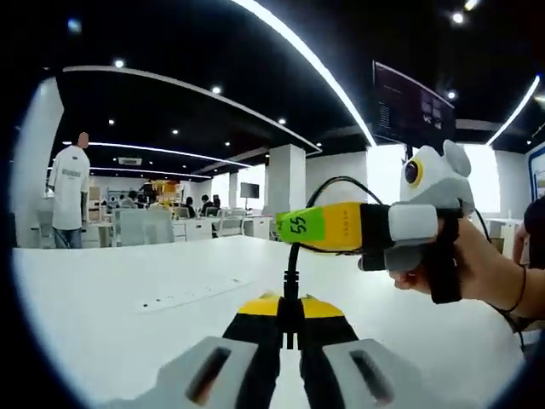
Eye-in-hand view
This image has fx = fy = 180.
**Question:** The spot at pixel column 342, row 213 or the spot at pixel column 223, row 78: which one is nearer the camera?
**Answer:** The spot at pixel column 342, row 213

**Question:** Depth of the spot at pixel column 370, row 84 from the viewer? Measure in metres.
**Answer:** 2.04 meters

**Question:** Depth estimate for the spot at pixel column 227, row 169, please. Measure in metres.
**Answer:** 5.90 meters

